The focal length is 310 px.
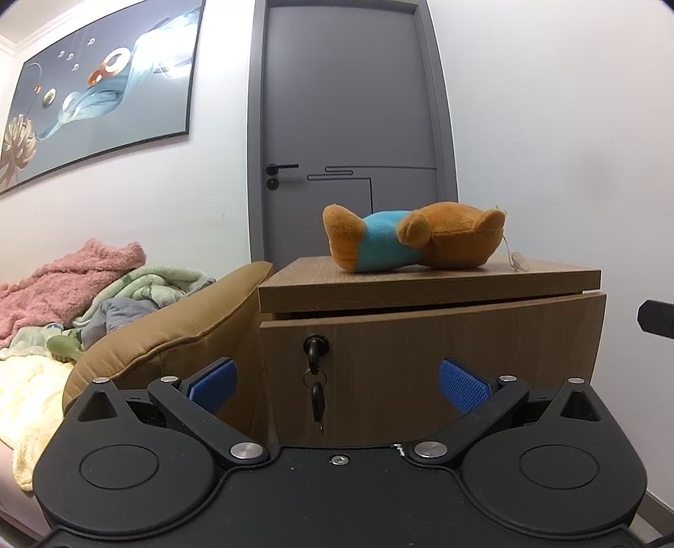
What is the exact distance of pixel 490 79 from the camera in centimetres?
89.3

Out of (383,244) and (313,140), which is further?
(313,140)

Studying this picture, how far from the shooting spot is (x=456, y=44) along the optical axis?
103.1 centimetres

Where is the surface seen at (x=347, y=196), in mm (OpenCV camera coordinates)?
(26, -370, 1323)

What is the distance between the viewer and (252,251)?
1.23 m

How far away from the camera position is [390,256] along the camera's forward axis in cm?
31.2

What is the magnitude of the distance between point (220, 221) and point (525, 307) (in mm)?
1196

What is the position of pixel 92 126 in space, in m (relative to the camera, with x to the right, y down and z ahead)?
(-1.209, -0.753, 1.016)

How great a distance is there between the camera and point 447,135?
127.7 centimetres

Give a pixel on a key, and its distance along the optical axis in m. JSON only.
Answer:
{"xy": [315, 346], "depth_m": 0.246}

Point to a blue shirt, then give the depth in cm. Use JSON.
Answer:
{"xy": [383, 242], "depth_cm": 30.5}

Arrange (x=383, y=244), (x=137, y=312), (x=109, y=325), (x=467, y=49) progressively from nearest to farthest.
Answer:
(x=383, y=244) < (x=109, y=325) < (x=137, y=312) < (x=467, y=49)

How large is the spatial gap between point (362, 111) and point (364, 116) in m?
0.03

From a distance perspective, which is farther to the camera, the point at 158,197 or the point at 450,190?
the point at 450,190

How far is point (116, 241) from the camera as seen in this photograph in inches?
45.44

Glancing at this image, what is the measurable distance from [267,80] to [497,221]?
4.420 ft

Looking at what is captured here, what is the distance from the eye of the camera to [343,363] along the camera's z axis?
0.882ft

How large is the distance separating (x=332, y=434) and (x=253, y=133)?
1219 millimetres

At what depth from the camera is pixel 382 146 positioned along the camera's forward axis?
1.31m
